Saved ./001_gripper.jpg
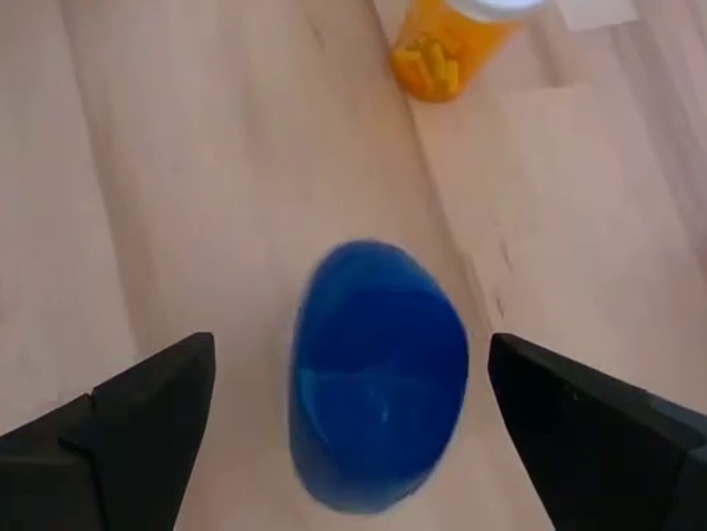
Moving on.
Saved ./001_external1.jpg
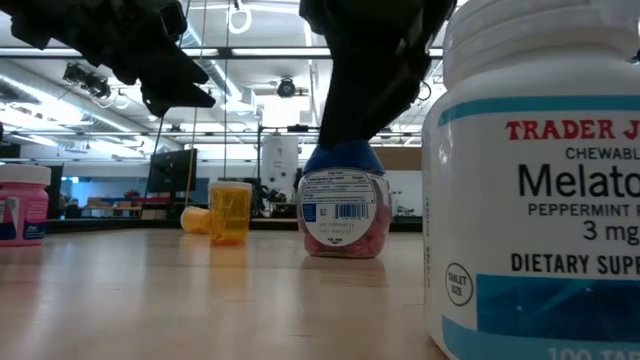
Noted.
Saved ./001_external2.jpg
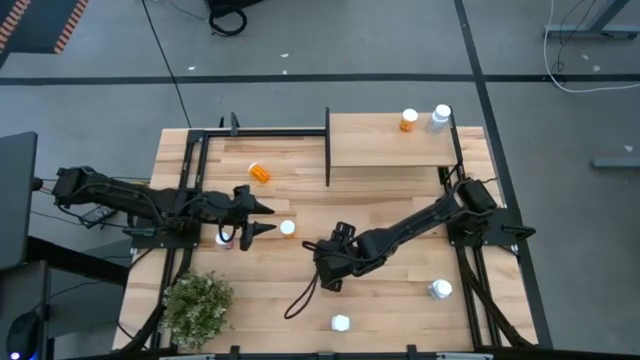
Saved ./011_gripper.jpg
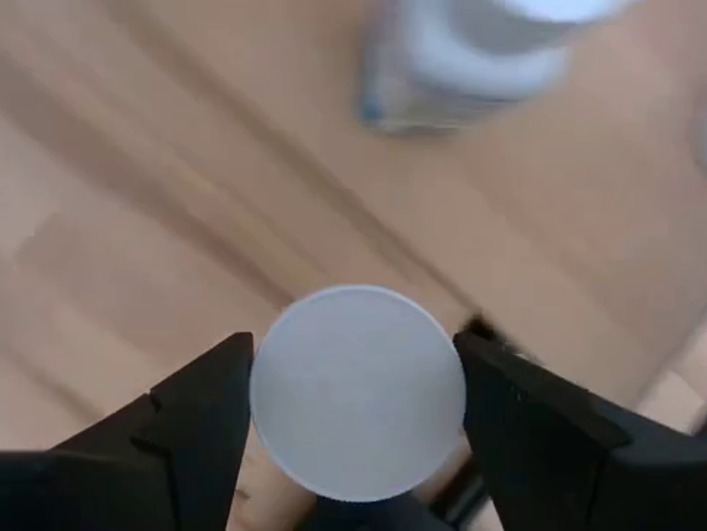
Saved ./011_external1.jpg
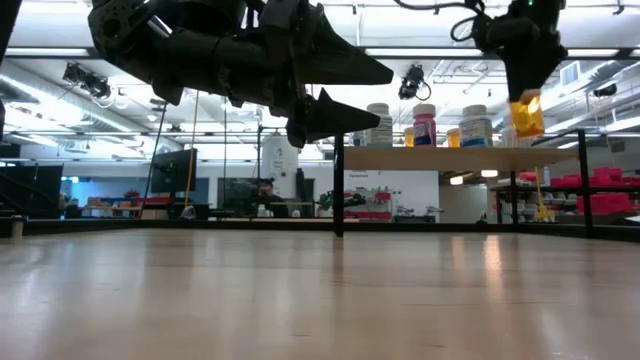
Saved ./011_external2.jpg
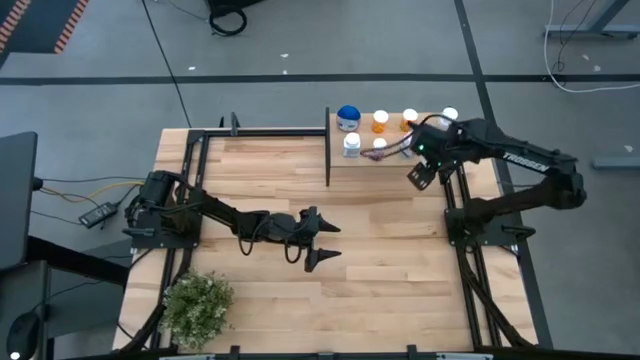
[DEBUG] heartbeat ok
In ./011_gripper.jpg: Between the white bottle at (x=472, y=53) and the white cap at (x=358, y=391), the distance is 0.085 m.
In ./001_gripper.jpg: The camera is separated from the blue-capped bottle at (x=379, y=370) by 0.105 m.
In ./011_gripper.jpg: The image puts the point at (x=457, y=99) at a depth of 0.136 m.
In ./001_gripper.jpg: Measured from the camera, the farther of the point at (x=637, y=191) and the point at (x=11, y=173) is the point at (x=637, y=191).
